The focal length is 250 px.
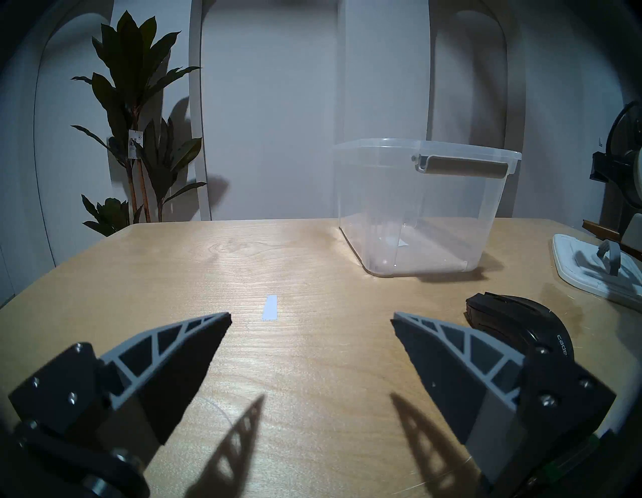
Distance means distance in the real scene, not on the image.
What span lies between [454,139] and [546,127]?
29.44 inches

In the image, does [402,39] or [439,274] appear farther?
[402,39]

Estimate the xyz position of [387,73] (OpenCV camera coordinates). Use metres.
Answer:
(0.385, -0.942, 1.211)

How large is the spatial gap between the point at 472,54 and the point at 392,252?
6.453ft

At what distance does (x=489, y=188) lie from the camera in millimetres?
269

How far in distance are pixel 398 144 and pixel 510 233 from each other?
44.4 centimetres

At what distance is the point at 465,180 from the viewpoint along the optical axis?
0.26 metres

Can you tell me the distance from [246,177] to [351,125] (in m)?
0.69

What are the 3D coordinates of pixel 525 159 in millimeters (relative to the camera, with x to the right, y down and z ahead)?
(1453, -611, 1465)

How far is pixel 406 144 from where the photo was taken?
0.23 metres

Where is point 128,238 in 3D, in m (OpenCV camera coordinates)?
(-0.375, -0.017, 0.446)

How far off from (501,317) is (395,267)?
0.14 metres

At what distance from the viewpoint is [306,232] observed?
484mm

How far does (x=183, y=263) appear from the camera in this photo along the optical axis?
342 mm

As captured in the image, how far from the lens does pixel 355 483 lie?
3.99 inches

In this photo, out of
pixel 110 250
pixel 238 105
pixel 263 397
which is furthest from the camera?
pixel 238 105

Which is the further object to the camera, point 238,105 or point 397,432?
point 238,105

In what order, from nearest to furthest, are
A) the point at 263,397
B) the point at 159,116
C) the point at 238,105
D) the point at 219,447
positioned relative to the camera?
the point at 219,447, the point at 263,397, the point at 159,116, the point at 238,105

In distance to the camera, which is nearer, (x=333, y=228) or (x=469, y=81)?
(x=333, y=228)

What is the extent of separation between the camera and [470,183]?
263 millimetres

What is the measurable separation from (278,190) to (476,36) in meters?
1.76

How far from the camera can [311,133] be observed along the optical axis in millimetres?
1423

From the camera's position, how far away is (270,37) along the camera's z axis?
1215 millimetres
